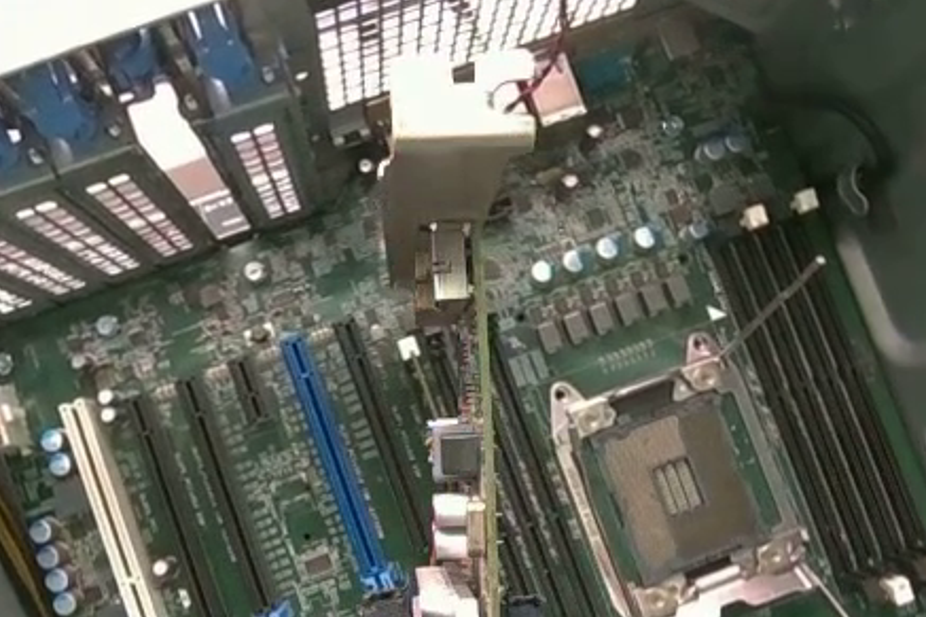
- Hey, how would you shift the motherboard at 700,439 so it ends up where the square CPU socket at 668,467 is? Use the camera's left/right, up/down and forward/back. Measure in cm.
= 1.2 to the left; 1.0 down; 0.1 back
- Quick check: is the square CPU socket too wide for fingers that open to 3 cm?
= Yes
